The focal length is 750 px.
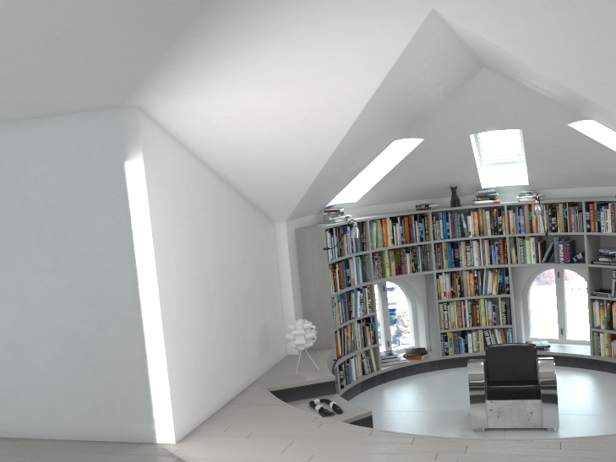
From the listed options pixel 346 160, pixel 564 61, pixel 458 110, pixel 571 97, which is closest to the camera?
pixel 564 61

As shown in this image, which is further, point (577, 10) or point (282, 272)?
point (282, 272)

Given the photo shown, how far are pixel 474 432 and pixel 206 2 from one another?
4996 millimetres

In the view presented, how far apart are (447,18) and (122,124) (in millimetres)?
2536

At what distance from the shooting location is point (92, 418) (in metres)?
6.00

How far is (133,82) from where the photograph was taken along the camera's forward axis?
206 inches

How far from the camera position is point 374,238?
9.14m

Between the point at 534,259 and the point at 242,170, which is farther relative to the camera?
the point at 534,259

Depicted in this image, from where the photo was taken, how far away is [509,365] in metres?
7.67

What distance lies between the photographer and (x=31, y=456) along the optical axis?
5783 mm

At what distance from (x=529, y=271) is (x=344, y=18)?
20.1ft

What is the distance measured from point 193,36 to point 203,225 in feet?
7.15

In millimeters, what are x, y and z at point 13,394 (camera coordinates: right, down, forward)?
(-2465, 1374, 6218)

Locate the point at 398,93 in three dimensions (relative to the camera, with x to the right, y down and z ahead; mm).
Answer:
(700, -1067, 5835)

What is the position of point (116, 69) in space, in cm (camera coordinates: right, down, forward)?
(-130, -109, 507)

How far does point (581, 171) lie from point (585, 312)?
24.5 metres

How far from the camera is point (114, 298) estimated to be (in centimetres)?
581

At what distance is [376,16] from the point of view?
14.3ft

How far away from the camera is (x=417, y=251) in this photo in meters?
9.48

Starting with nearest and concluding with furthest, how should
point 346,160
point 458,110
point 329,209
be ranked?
point 346,160
point 458,110
point 329,209

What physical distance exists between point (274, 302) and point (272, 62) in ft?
11.8

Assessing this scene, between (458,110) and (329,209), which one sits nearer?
(458,110)

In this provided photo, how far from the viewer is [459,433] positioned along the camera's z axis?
7338 millimetres
